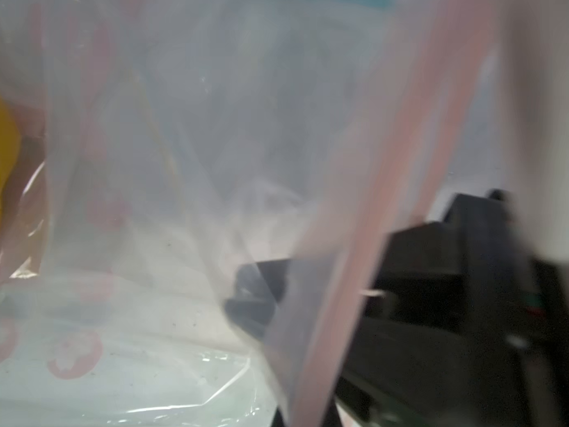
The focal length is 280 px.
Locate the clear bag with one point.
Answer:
[178, 148]

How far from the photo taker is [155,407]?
0.201 meters

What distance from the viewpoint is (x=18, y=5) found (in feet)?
0.552

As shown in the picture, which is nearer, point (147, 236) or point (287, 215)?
point (147, 236)

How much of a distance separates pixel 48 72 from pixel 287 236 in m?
0.169

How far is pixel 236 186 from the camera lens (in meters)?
0.202

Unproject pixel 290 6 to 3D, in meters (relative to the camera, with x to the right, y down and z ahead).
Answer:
(0.006, -0.138, 0.201)

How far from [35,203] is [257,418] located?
0.671 feet

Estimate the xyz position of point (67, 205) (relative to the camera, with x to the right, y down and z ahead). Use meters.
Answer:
(-0.129, -0.004, 0.181)

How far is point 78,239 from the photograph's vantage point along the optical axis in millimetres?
183

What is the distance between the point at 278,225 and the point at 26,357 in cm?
17.1

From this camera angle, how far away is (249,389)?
21.6 cm

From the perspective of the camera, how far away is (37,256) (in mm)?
179

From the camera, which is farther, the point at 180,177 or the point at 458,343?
the point at 180,177

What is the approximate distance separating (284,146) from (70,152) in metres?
0.131

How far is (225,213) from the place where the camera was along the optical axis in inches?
7.94

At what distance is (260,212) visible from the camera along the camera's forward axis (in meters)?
0.207

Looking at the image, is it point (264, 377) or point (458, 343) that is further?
point (264, 377)
